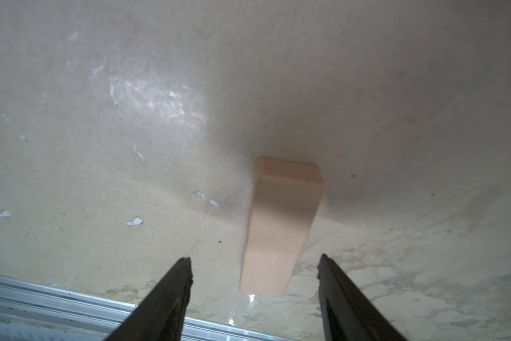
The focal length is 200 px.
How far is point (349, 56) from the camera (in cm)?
7.0
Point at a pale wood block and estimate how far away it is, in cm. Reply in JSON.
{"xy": [289, 188], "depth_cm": 8.5}
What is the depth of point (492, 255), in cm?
12.4
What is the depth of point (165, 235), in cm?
12.6
